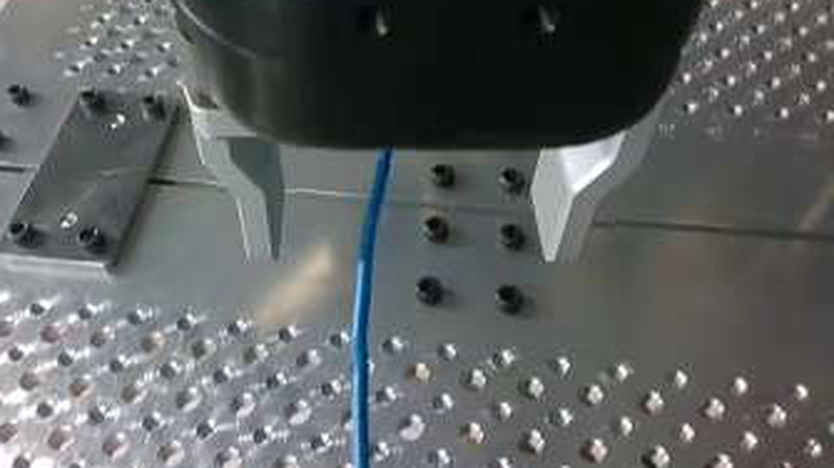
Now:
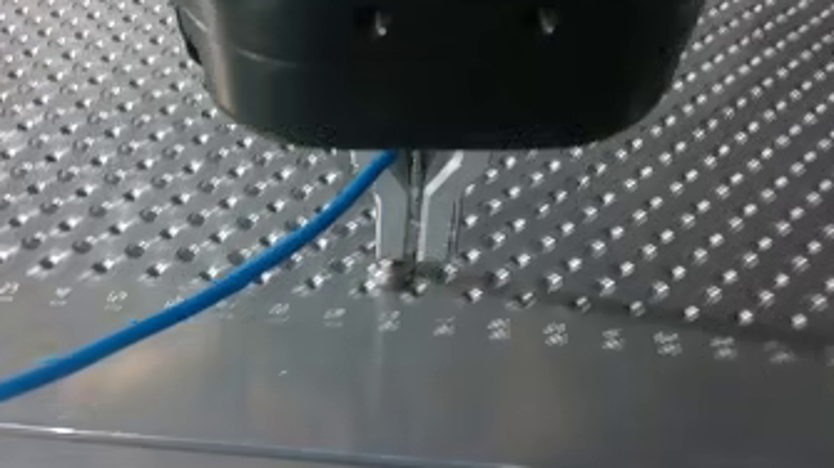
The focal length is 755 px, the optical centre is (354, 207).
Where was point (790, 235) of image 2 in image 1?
out of view
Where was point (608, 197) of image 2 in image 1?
out of view
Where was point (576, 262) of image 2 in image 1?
out of view
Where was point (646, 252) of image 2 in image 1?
out of view
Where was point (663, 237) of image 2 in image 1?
out of view
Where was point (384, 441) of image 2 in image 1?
out of view
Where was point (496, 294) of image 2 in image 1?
out of view
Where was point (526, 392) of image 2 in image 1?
out of view
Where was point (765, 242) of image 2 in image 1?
out of view
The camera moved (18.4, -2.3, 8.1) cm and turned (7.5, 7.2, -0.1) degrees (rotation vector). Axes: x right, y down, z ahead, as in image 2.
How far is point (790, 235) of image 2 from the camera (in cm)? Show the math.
Same point in image 1: out of view, so can't triangulate
Depth by eye: about 31.4 cm
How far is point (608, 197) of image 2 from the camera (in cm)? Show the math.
Same point in image 1: out of view, so can't triangulate
Depth by eye: about 32.7 cm
